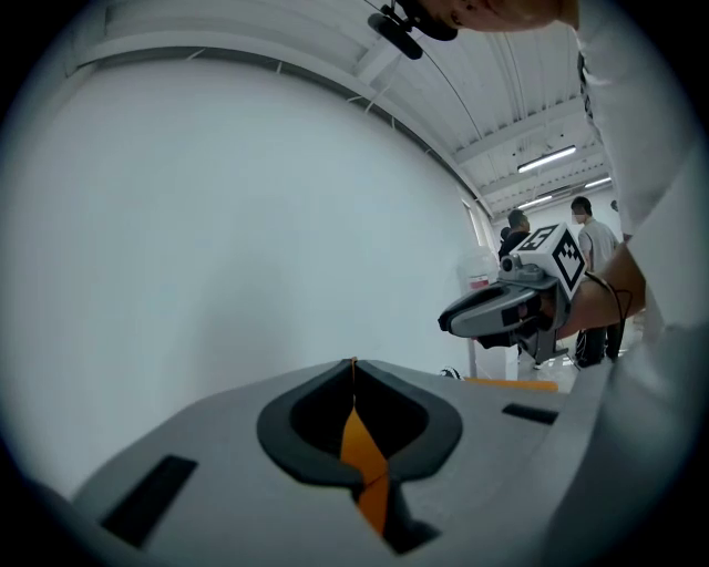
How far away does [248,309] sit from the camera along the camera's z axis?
1.340 ft

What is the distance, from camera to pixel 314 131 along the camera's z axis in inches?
26.97

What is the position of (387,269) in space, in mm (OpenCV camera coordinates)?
(164, -60, 781)

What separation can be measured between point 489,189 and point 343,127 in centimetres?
422.4

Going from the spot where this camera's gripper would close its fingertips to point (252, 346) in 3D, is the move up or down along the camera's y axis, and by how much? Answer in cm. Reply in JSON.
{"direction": "down", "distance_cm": 11.8}

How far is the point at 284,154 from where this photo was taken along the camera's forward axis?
0.565m

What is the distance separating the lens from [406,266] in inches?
34.66

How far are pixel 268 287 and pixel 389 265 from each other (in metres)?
0.552

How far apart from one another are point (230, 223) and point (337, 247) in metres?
0.373

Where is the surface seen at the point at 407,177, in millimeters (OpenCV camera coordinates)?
(429, -826, 1157)

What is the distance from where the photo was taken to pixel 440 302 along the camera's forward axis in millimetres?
1036

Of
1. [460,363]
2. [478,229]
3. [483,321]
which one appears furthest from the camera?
[478,229]

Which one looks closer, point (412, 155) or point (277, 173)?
point (277, 173)

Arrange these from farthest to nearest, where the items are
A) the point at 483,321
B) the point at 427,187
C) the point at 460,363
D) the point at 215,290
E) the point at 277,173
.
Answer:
the point at 427,187 → the point at 460,363 → the point at 277,173 → the point at 215,290 → the point at 483,321

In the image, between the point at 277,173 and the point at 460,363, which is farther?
the point at 460,363

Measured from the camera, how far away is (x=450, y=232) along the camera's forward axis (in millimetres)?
1465

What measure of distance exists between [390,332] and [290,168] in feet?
2.660

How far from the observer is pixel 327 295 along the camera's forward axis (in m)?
0.565

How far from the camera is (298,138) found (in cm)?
62.0

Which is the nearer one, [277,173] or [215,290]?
[215,290]

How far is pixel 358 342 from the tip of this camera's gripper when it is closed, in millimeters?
518

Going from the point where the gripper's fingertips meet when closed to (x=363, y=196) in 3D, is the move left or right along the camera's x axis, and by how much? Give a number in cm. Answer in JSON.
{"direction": "right", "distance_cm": 4.9}

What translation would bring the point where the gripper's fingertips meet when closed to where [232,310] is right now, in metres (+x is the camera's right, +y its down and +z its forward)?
(-0.326, 0.022, 0.272)

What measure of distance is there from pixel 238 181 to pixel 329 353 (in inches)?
25.84

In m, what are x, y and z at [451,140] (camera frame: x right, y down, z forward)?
(1.329, -1.920, 1.643)

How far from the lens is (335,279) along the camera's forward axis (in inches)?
23.48

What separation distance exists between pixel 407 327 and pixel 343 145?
1.052 m
